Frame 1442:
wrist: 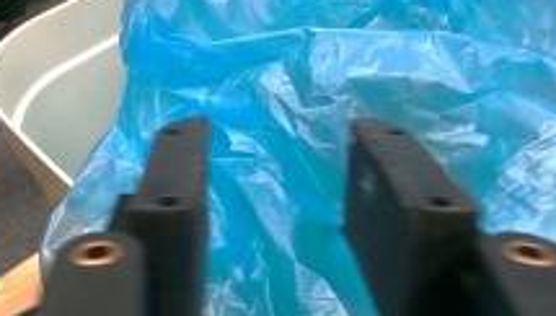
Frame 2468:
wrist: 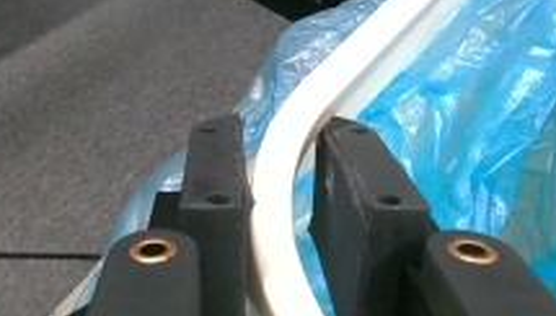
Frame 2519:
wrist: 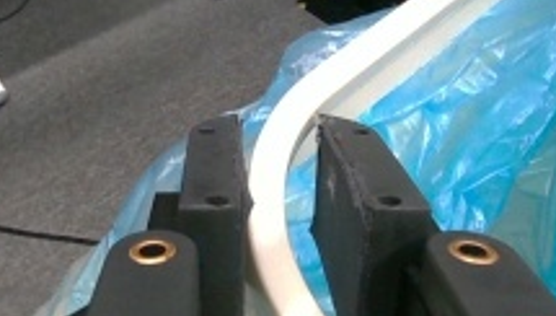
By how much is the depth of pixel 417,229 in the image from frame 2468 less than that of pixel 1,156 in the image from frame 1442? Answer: 1391 mm
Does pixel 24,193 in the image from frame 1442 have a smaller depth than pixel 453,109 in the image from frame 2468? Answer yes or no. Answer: no
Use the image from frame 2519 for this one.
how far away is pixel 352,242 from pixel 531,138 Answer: about 107 mm
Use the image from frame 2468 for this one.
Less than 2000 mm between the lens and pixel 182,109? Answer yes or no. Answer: yes
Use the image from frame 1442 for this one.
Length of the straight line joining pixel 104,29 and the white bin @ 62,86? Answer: about 27 mm
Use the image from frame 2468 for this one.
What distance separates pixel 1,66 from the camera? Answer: about 1437 mm
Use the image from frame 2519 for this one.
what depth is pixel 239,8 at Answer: about 1665 mm
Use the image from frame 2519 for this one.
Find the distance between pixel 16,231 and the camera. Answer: about 1177 mm
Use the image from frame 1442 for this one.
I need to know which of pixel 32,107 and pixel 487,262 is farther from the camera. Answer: pixel 32,107
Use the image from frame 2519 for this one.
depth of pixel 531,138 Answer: about 167 mm
